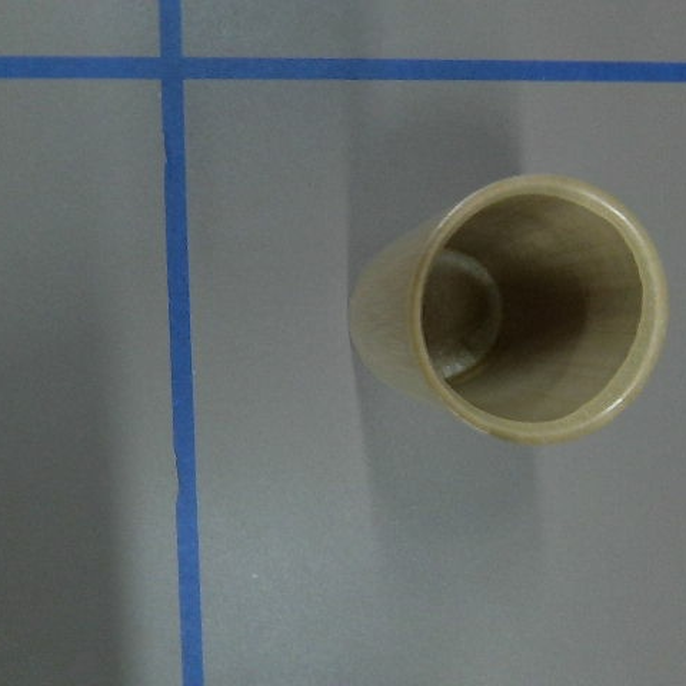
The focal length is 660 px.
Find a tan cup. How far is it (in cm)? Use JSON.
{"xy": [516, 313], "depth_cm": 31.1}
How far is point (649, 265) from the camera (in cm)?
21.2
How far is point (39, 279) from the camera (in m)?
0.310
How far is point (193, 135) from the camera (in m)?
0.314
